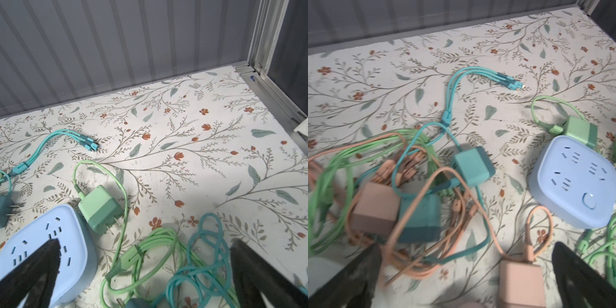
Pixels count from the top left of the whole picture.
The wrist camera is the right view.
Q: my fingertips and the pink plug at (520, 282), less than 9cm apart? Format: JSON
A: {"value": false}
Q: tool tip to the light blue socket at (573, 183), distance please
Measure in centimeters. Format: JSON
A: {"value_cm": 18.3}
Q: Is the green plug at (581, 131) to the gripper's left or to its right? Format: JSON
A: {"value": "right"}
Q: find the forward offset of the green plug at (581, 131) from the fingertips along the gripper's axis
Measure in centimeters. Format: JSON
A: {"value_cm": 18.0}
